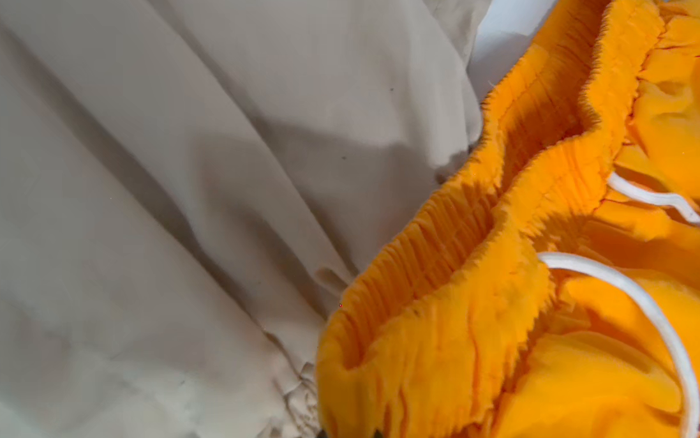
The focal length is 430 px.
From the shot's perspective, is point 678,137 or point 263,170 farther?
point 678,137

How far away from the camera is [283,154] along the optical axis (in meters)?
0.19

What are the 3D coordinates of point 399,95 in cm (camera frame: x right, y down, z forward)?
(2.2, -5.4, 19.7)

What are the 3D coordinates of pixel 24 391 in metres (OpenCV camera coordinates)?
(-0.101, 0.050, 0.134)

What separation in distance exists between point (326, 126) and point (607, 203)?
15.9cm

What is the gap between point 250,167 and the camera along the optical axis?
172mm

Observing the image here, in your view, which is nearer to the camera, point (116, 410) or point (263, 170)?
point (116, 410)

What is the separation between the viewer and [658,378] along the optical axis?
0.19m

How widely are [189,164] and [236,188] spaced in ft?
0.06

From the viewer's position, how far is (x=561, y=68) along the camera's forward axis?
23.1cm

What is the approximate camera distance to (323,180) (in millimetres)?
190

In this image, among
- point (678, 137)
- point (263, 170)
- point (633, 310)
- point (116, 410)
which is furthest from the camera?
point (678, 137)

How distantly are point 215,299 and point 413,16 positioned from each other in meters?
0.15

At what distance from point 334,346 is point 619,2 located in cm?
23.2

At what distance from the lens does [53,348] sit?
0.453 feet

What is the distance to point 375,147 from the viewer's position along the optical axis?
0.20m

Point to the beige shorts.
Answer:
[34,129]

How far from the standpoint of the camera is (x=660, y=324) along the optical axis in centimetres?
19.2
